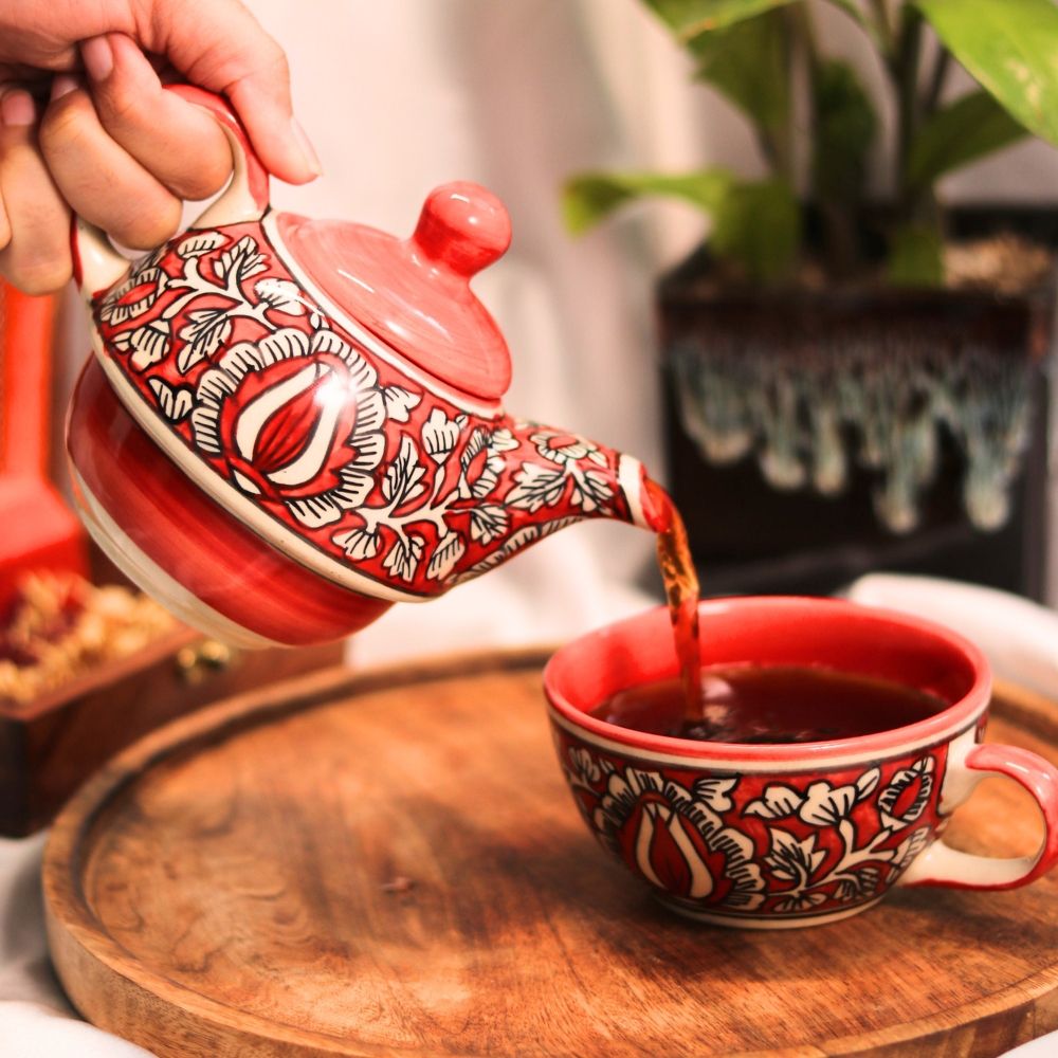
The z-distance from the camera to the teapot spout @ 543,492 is 52.9 centimeters.
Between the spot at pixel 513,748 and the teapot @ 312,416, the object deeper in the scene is the spot at pixel 513,748.
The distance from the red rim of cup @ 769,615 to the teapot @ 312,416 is 15.7 centimeters.
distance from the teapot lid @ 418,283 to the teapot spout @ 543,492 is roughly 5.8 centimeters
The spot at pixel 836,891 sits 52.5 centimeters from the camera.
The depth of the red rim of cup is 59.8 centimeters.
